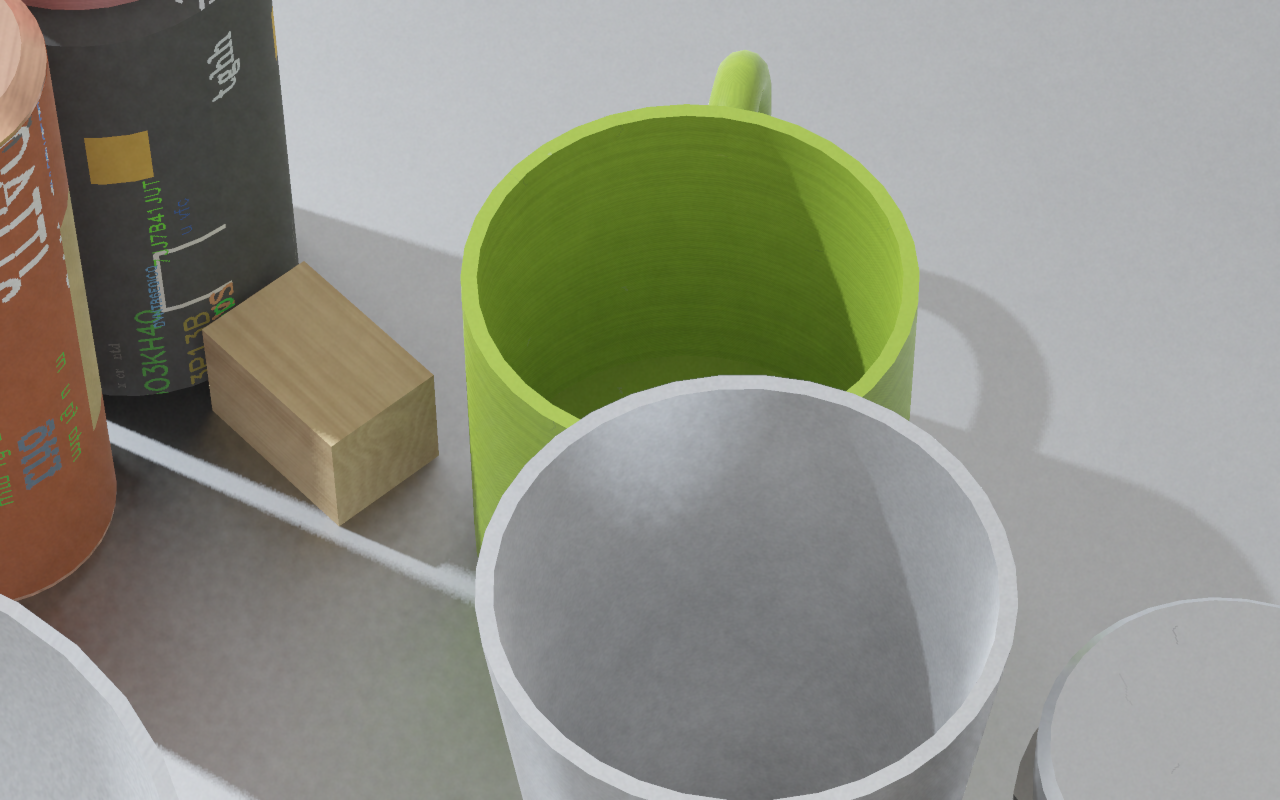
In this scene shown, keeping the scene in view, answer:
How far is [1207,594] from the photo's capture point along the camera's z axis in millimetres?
854

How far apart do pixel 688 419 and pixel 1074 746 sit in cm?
9.3

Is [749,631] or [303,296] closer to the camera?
[749,631]

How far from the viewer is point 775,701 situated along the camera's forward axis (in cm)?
79.6

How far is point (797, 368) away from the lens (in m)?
0.879

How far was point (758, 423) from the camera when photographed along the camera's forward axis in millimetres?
746

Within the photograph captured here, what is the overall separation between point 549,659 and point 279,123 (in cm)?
15.1

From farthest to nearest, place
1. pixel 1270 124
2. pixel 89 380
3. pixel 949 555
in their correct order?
1. pixel 1270 124
2. pixel 89 380
3. pixel 949 555

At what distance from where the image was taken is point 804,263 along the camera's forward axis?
33.56 inches

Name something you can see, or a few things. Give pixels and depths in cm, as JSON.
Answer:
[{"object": "block", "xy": [321, 392], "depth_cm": 85.3}]

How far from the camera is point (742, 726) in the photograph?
0.802 meters

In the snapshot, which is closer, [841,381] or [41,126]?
[41,126]

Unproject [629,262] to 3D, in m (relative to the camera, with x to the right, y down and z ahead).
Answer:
(-0.002, -0.027, 0.861)

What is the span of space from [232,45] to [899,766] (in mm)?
213

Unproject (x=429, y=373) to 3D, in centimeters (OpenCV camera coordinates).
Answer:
(-4.1, -0.5, 85.6)

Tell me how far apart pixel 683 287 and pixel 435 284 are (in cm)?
6.2

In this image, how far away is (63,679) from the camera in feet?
2.522

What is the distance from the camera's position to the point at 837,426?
742 millimetres
